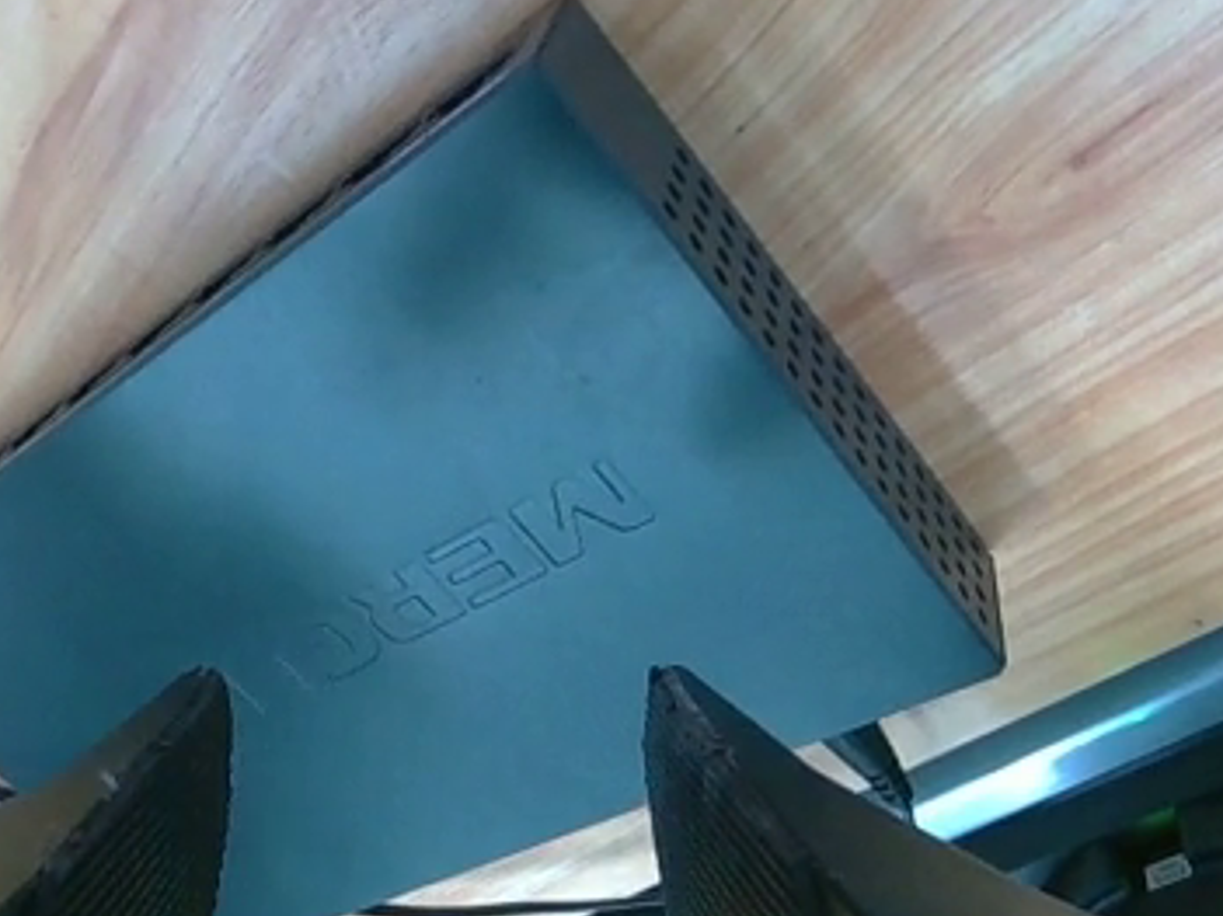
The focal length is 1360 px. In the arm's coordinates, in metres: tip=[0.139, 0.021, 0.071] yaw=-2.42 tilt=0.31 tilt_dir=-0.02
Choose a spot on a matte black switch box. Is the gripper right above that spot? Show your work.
Matte black switch box: at (506, 437)
Where the gripper would land: (502, 511)
Offset right in the image ≈ 0.000 m
Offset up in the image ≈ 0.012 m
Image right, in the arm's axes = (cos(yaw), sin(yaw)) = (cos(-2.42), sin(-2.42)) = (-0.751, -0.661)
Image up, in the arm's axes = (-sin(yaw), cos(yaw)) = (0.661, -0.751)
Move = offset right × image right + offset up × image up = 0.000 × (-0.751, -0.661) + 0.012 × (0.661, -0.751) = (0.008, -0.009) m
Target = tip + move = (0.139, 0.021) + (0.008, -0.009) = (0.147, 0.012) m
Length of the move = √(0.008² + (-0.009)²) = 0.012 m
Lined up (within 0.02 m)? 0.012 < 0.02, so yes
